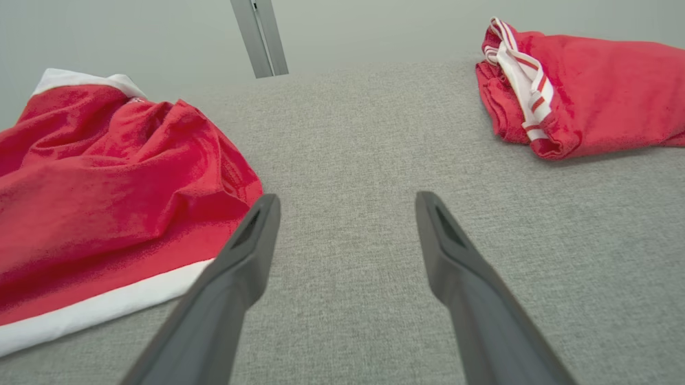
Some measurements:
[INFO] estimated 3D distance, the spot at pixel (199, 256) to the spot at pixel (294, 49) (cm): 60.6
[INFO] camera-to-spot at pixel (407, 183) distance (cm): 23.1
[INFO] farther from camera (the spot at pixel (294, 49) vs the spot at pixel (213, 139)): spot at pixel (294, 49)
